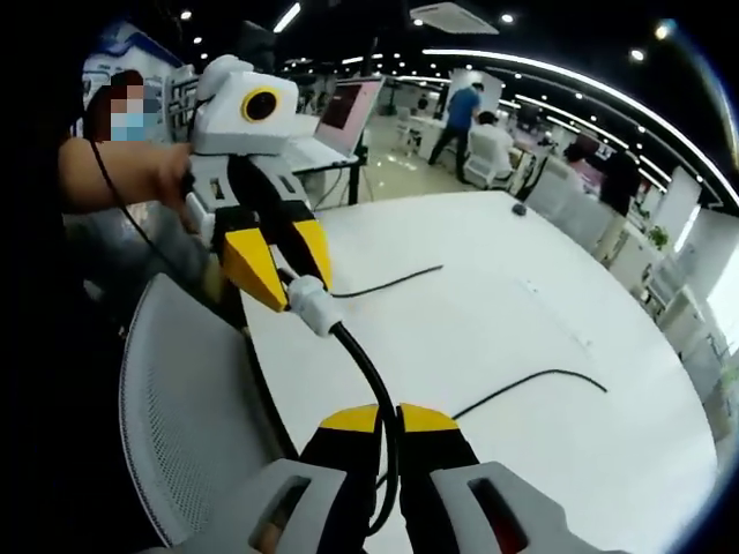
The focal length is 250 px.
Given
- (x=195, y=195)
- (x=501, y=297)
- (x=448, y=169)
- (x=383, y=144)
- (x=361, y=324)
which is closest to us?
(x=195, y=195)

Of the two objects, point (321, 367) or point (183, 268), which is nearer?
point (321, 367)

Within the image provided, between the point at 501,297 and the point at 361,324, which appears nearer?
the point at 361,324

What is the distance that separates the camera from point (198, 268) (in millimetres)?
620

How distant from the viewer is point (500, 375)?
35.6 centimetres

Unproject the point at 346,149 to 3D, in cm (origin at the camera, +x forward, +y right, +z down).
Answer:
(57.5, -8.8, -36.6)

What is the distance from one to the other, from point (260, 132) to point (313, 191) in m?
2.15

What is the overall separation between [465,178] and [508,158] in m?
0.85

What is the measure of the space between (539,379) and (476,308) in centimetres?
19.2

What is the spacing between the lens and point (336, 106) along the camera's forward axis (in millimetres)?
609

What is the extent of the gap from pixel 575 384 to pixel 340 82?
1.04 m

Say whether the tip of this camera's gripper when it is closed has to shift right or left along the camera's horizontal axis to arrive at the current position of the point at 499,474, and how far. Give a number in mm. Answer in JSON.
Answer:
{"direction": "right", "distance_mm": 29}

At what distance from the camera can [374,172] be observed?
3098 millimetres

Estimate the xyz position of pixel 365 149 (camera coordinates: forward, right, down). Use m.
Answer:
(0.702, -0.047, -0.444)

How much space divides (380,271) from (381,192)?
2.39m

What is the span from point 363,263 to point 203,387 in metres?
0.38

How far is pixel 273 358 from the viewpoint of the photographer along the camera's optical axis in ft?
1.09

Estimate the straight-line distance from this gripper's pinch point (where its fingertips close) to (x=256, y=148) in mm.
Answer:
198

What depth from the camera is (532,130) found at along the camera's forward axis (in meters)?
2.45

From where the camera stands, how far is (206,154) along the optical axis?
0.12 metres

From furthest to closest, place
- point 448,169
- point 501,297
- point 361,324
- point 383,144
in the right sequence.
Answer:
point 383,144 > point 448,169 > point 501,297 > point 361,324

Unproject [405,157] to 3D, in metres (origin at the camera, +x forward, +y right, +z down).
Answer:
(3.859, 0.452, -2.268)

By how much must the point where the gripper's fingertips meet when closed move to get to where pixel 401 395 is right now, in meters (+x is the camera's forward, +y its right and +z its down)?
(0.195, 0.026, 0.092)

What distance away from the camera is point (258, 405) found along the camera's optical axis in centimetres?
29.7

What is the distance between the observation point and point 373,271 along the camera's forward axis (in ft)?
1.65

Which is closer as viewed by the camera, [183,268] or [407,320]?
[407,320]

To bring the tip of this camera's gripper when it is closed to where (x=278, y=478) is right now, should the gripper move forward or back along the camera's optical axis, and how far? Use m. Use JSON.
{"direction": "back", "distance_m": 0.080}
